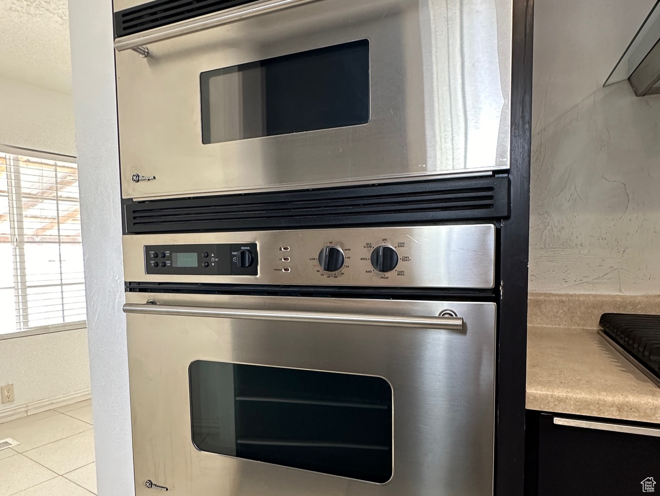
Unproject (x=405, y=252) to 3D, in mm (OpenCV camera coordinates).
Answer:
(116, 7, 606)

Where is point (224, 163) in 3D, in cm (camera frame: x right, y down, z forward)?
(-19, -16, 73)

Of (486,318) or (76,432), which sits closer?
(486,318)

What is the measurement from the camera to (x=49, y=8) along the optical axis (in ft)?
6.26

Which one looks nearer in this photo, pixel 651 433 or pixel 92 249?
pixel 651 433

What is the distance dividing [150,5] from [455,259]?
2.46 ft

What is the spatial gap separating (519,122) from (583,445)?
48 centimetres

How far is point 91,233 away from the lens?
2.98 feet

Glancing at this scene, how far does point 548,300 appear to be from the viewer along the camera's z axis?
45.2 inches

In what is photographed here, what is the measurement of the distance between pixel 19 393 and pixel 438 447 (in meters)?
3.39

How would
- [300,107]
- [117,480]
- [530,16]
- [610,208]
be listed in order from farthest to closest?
[610,208] → [117,480] → [300,107] → [530,16]

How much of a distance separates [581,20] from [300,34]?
949 mm

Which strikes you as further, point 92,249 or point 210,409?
point 92,249

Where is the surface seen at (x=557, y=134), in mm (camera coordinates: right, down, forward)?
(661, -330, 1153)

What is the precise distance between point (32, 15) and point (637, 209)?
268 centimetres

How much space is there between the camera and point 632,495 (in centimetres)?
57

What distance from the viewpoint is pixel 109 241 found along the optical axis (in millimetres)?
891

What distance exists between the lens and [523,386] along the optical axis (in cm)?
57

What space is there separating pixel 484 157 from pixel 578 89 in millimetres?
822

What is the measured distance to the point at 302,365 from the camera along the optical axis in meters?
0.67

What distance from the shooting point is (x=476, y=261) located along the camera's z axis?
57cm

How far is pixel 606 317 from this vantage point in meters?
1.00

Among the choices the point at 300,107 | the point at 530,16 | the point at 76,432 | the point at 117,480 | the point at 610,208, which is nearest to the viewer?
the point at 530,16
